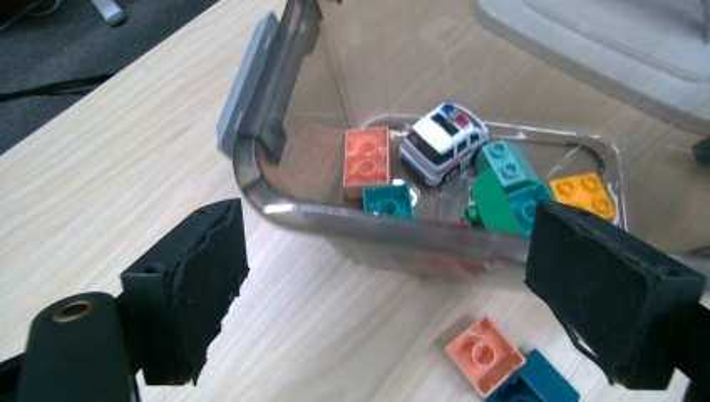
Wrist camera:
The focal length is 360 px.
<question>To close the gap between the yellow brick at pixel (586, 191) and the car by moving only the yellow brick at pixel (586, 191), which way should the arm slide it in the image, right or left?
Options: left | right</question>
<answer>left</answer>
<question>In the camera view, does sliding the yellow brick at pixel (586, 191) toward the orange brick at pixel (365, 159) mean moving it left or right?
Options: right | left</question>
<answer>left</answer>
